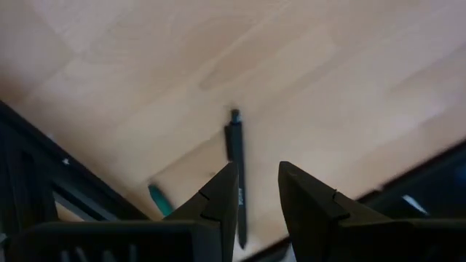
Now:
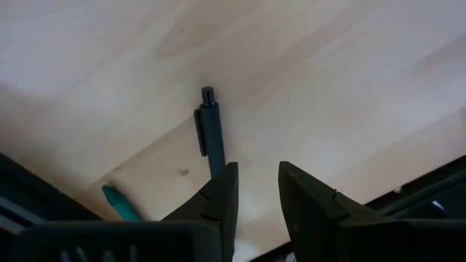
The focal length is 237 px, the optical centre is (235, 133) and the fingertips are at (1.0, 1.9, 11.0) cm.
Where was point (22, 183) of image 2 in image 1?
[92, 184]
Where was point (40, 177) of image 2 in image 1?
[101, 180]
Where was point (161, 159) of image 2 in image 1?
[195, 164]
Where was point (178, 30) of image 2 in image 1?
[217, 70]
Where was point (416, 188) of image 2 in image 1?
[392, 186]
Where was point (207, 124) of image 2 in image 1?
[233, 136]
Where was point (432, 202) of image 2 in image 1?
[406, 198]
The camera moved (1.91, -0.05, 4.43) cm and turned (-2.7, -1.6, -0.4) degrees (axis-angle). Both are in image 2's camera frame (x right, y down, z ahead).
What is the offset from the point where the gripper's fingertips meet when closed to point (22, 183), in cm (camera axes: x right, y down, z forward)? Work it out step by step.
In image 1: (92, 184)
Lens distortion: small
With the camera's turn undone = (92, 184) rotated by (2.7, 1.6, 0.4) degrees = (102, 171)
Parallax in x = 102 - 22 = 80 px
Pixels from centre = 102 - 235 = -133 px
Depth = (focal length × move right - pixels from centre × move ahead) / parallax = (237 × 1.91 - (-133) × 4.43) / 80 = (452.67 - (-589.19)) / 80 = 1041.86 / 80 = 13.0 cm
Right of the camera = (x - centre x) × depth / focal length = (22 - 235) × 13.0 / 237 = -11.7 cm
Down from the camera = (y - centre y) × depth / focal length = (183 - 133) × 13.0 / 237 = 2.7 cm
From the fingertips = (right, down, depth) - fingertips = (-11.7, 2.7, 13.0) - (1.0, 1.9, 11.0) = (-12.7, 0.8, 2.0) cm
Between the fingers? no
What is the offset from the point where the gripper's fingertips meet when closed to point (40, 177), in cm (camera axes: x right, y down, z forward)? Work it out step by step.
In image 1: (101, 180)
Lens distortion: small
With the camera's turn undone = (101, 180) rotated by (2.7, 1.6, 0.4) degrees = (110, 167)
Parallax in x = 110 - 40 = 70 px
Pixels from centre = 110 - 235 = -125 px
Depth = (focal length × move right - pixels from centre × move ahead) / parallax = (237 × 1.91 - (-125) × 4.43) / 70 = (452.67 - (-553.75)) / 70 = 1006.42 / 70 = 14.4 cm
Right of the camera ≈ -12.0 cm
Down from the camera ≈ 2.8 cm
From the fingertips = (right, down, depth) - fingertips = (-12.0, 2.8, 14.4) - (1.0, 1.9, 11.0) = (-13.0, 0.9, 3.4) cm
Between the fingers? no
